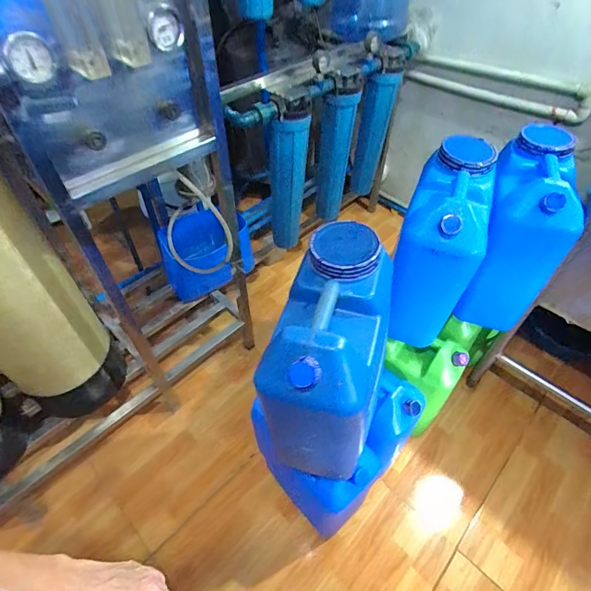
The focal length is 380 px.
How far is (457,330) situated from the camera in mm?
1154

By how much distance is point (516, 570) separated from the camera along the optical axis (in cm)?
108.1

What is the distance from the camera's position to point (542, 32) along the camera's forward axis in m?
1.463

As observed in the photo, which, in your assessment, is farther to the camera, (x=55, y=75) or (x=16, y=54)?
(x=55, y=75)

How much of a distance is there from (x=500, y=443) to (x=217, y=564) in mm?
1013

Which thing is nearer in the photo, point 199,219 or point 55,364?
point 55,364

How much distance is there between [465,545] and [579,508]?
0.404 meters

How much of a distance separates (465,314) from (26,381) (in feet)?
4.032

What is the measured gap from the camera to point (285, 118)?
112.1cm

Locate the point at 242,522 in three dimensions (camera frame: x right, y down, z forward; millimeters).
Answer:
(-165, 700, 1166)

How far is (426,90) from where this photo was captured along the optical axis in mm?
1685

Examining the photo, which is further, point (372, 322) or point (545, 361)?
point (545, 361)

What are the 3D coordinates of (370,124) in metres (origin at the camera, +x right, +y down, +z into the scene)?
(0.320, -0.726, 1.602)

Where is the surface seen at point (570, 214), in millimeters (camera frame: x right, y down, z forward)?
(557, -164, 764)

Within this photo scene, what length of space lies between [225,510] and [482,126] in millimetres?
1861

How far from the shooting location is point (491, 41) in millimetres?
1551

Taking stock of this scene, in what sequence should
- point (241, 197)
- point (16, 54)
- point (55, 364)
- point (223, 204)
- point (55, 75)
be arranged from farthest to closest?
1. point (241, 197)
2. point (223, 204)
3. point (55, 364)
4. point (55, 75)
5. point (16, 54)

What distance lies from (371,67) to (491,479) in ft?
4.952

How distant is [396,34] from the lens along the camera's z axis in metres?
1.331

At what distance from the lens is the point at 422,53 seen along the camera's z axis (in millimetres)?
1610

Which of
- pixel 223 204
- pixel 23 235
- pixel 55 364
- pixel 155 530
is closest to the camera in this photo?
pixel 23 235

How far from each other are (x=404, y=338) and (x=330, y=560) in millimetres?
683

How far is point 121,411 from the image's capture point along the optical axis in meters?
1.202
